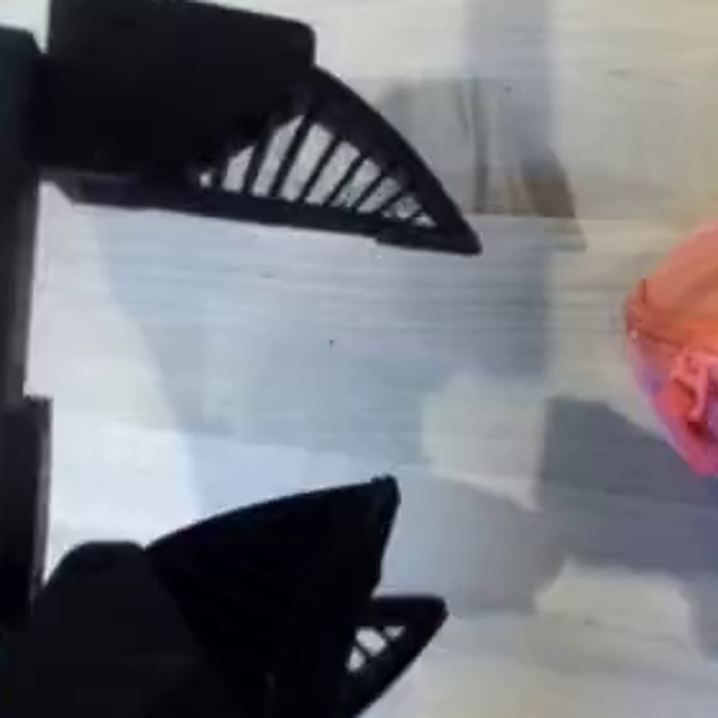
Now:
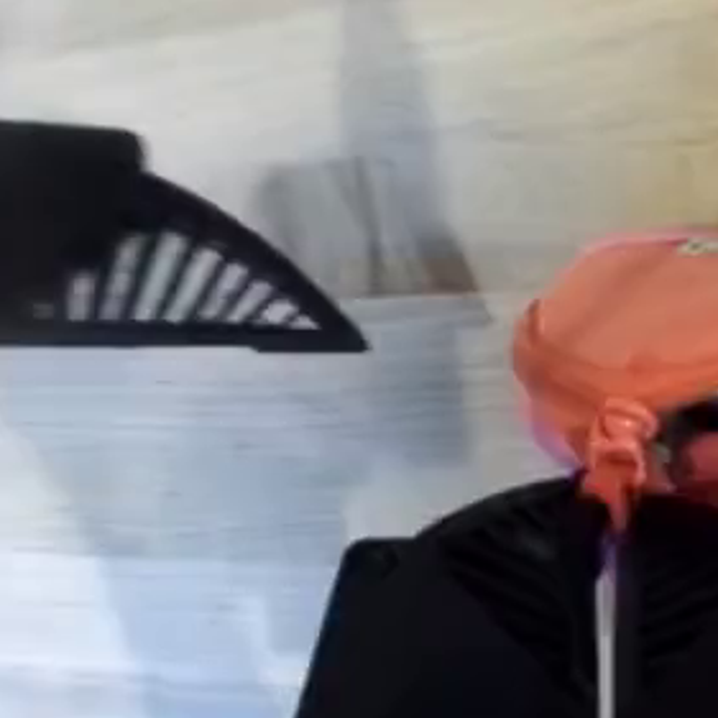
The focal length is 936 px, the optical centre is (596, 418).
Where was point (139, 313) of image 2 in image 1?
[284, 192]
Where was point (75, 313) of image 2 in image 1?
[230, 184]
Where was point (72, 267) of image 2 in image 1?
[235, 140]
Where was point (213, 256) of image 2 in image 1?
[354, 149]
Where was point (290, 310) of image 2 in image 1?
[414, 207]
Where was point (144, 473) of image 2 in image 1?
[237, 358]
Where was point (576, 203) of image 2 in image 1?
[678, 143]
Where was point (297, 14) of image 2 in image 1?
out of view
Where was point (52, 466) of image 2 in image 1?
[152, 342]
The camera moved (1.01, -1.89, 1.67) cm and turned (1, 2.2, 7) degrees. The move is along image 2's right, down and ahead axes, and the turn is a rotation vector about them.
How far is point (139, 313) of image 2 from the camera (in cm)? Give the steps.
Match in image 1: (284, 192)
Lens distortion: small
Corrected for the turn = (284, 192) rotated by (-1, -2.2, -7) degrees = (220, 248)
Disparity in x = 220 - 139 = 81 px
Pixels from centre = 220 - 596 = -376 px
Depth = (focal length * move right - pixels from centre * move ahead) / disparity = (936 * 1.01 - (-376) * 1.67) / 81 = (945.36 - (-627.92)) / 81 = 1573.28 / 81 = 19.4 cm
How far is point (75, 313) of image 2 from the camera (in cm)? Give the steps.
Match in image 1: (230, 184)
Lens distortion: small
Corrected for the turn = (230, 184) rotated by (-1, -2.2, -7) degrees = (164, 247)
Disparity in x = 164 - 75 = 89 px
Pixels from centre = 164 - 596 = -432 px
Depth = (focal length * move right - pixels from centre * move ahead) / disparity = (936 * 1.01 - (-432) * 1.67) / 89 = (945.36 - (-721.44)) / 89 = 1666.8 / 89 = 18.7 cm
